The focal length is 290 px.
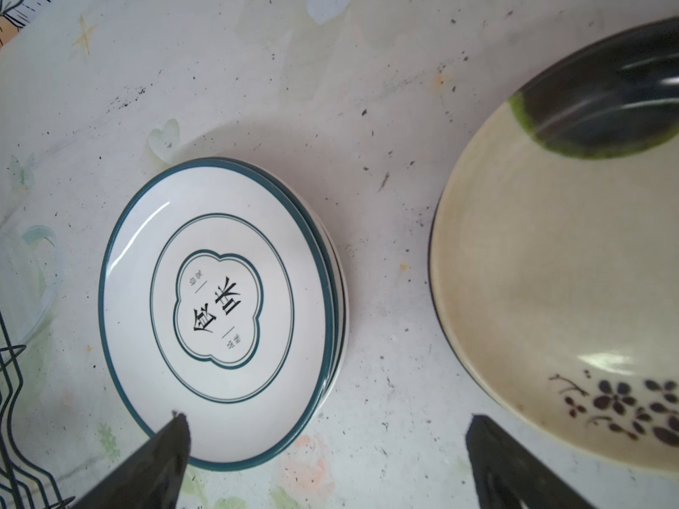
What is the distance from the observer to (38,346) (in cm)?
28.1

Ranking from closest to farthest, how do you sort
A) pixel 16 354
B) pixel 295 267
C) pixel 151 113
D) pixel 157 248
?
pixel 295 267
pixel 157 248
pixel 151 113
pixel 16 354

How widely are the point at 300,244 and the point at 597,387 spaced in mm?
150

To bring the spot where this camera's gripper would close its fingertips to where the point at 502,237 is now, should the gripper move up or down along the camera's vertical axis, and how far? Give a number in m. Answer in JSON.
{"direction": "up", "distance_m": 0.062}

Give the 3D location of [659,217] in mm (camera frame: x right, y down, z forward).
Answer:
(127, -14, 119)

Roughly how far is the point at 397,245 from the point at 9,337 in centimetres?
42.7

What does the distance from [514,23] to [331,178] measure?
12.2 centimetres

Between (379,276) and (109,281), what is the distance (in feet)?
0.639

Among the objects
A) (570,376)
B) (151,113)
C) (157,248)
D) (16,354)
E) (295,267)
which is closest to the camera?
(570,376)

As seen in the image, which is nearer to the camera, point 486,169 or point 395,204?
point 486,169

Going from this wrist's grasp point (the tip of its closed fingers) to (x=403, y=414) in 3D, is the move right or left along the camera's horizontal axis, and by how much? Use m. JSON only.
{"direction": "right", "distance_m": 0.044}

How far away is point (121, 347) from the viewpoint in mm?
201

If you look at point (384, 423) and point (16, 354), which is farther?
point (16, 354)

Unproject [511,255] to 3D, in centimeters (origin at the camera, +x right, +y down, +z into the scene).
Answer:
(7.8, 0.1, 13.4)

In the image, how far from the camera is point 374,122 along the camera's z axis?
0.593 ft

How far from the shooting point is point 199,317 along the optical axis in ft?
0.629

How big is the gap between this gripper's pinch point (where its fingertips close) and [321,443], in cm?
11.9

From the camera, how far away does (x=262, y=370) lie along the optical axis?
0.580 ft

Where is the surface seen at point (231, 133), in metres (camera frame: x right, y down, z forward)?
(-0.080, -0.083, 0.212)

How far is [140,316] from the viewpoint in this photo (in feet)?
0.675

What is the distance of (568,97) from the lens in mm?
119

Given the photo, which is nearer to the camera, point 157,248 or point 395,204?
point 395,204

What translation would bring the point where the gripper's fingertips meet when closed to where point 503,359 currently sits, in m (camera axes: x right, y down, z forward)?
(0.078, -0.011, 0.037)

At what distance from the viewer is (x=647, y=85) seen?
113 mm

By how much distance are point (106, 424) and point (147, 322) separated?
13.4 cm

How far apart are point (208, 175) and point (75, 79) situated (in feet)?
0.683

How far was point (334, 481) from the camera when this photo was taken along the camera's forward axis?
18.6 cm
